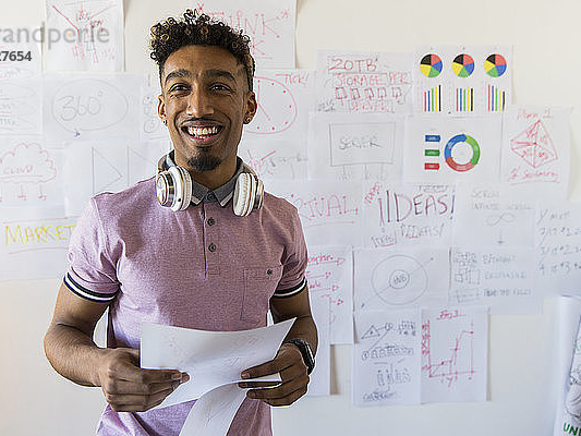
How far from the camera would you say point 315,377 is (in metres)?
2.10

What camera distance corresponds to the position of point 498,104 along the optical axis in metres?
2.15

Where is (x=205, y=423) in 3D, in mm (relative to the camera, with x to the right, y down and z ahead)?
(-149, 361, 1064)

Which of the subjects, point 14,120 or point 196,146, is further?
point 14,120

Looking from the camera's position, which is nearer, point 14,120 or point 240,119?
point 240,119

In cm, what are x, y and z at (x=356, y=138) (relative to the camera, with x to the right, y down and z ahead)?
(23, -27, 209)

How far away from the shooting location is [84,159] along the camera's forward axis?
1.96 metres

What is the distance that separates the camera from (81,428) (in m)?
2.01

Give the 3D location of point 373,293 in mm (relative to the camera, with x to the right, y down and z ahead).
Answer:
(290, 265, 2131)

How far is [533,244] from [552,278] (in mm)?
145

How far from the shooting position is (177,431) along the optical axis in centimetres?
113

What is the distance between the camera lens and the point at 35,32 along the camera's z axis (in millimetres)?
1919

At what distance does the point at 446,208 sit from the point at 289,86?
2.29ft

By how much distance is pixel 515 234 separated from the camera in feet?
7.19

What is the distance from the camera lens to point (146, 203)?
3.70ft

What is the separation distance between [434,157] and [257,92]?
0.66m

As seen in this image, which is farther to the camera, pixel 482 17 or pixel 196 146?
pixel 482 17

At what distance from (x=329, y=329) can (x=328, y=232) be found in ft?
1.10

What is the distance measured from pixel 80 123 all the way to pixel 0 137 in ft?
0.83

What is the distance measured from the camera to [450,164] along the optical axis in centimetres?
215

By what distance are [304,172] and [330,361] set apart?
2.17 ft
